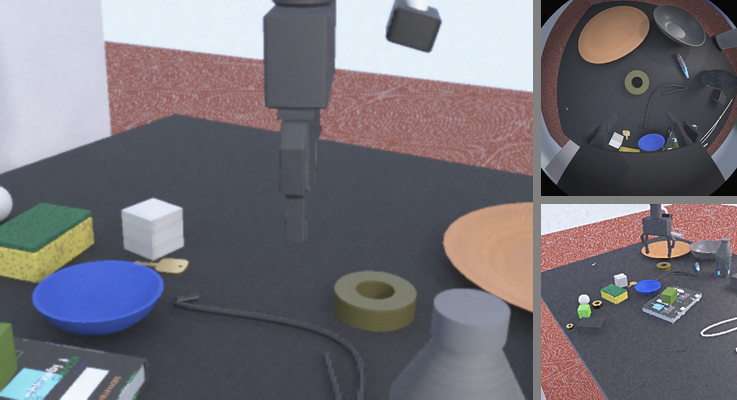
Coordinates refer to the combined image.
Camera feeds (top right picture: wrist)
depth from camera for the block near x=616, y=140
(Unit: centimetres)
Measured from the camera, the block near x=616, y=140 is 23.1 cm away.
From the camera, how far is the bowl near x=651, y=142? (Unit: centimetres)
The range from the camera to the bowl near x=651, y=142 is 26.8 cm.
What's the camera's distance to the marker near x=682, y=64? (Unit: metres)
The marker near x=682, y=64 is at a depth of 0.182 m.
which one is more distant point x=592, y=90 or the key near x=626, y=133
Of the two, point x=592, y=90 and the key near x=626, y=133, the farther is the key near x=626, y=133.
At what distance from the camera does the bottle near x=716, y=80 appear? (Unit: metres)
The range from the camera to the bottle near x=716, y=80 is 0.126 m.
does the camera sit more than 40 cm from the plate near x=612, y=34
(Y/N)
N
